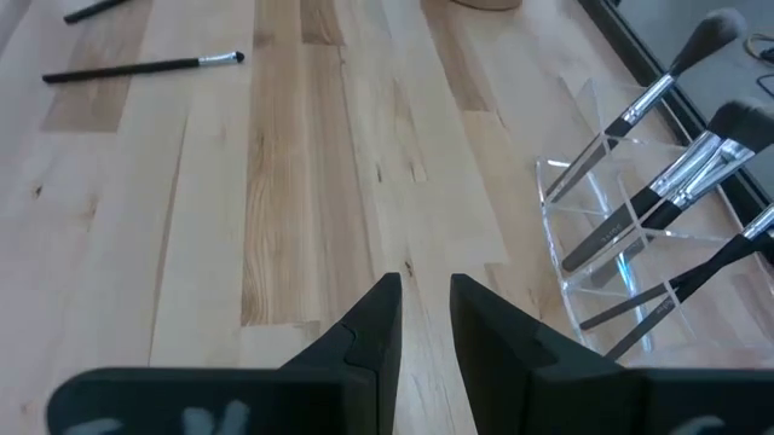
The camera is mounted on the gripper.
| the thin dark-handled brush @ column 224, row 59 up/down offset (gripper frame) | up: 6.6 cm |
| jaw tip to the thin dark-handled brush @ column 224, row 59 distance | 30.3 cm |
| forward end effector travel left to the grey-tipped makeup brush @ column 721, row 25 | 16.4 cm |
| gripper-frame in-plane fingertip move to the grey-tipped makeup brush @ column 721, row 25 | right: 18.9 cm / up: 8.2 cm |
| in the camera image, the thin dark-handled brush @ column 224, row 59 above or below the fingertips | above |
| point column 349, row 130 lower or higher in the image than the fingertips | higher |
